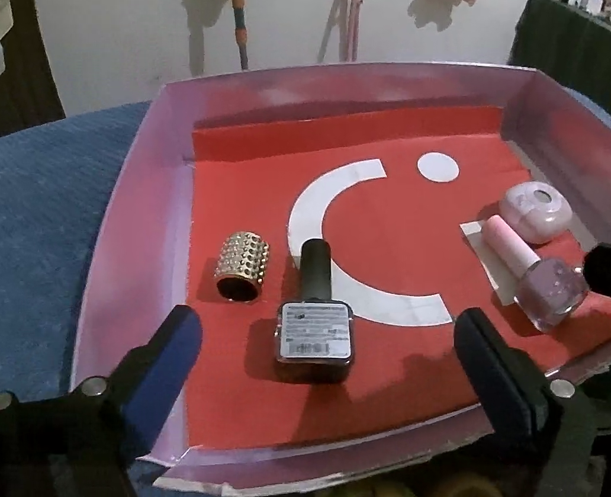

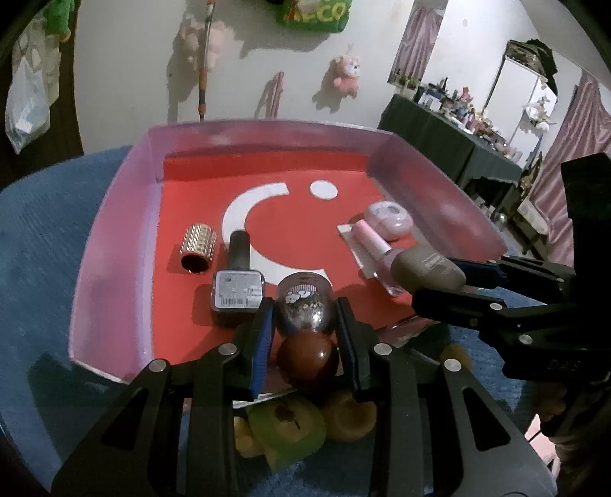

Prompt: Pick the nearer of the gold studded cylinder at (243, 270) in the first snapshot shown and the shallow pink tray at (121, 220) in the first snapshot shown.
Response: shallow pink tray

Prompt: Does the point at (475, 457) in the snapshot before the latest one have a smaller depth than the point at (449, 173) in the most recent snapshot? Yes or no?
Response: yes

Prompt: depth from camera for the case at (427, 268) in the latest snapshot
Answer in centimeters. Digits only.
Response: 12.7

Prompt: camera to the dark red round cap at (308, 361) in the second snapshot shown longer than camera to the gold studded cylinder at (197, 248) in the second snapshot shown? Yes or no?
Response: no

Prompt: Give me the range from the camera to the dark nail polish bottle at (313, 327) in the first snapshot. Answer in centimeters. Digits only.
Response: 15.5

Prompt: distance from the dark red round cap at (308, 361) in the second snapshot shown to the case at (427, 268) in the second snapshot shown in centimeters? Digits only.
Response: 8.9

